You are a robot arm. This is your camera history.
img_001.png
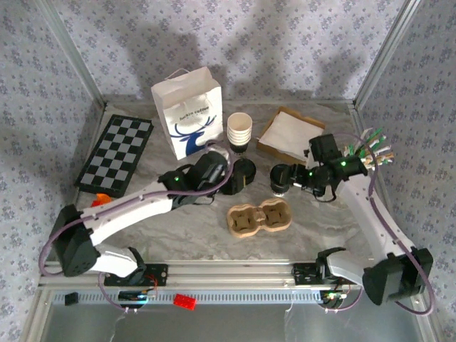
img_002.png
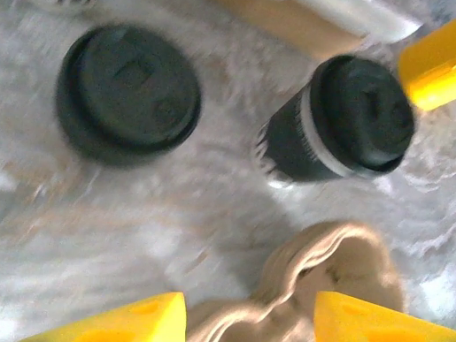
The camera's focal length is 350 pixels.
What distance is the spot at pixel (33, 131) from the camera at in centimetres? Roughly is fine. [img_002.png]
25

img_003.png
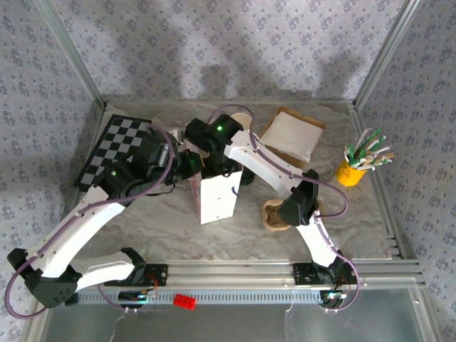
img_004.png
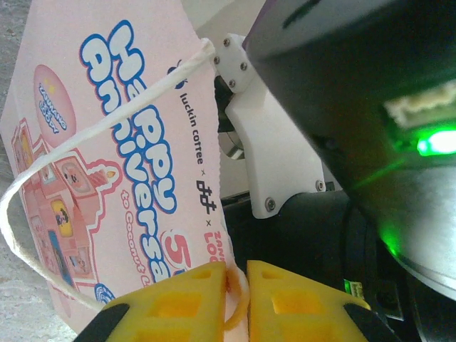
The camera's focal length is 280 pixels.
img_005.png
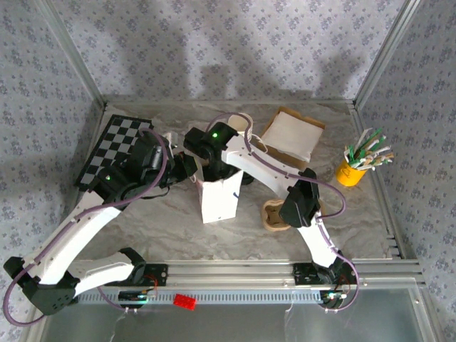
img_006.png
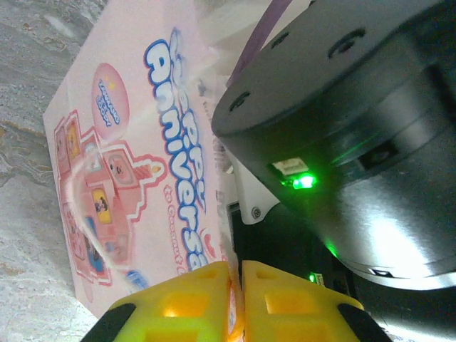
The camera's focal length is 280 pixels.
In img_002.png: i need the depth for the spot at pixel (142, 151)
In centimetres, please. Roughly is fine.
22

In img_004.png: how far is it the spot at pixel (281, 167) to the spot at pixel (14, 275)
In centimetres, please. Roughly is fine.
31

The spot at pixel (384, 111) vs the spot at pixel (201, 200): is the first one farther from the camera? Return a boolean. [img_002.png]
false

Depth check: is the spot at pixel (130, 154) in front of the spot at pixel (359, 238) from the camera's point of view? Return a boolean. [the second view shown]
true

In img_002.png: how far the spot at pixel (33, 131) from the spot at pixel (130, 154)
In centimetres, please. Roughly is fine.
8

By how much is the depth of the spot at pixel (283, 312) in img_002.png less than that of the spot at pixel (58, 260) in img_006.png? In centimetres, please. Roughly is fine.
8

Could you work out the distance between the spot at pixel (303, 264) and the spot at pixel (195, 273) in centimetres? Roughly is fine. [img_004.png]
4

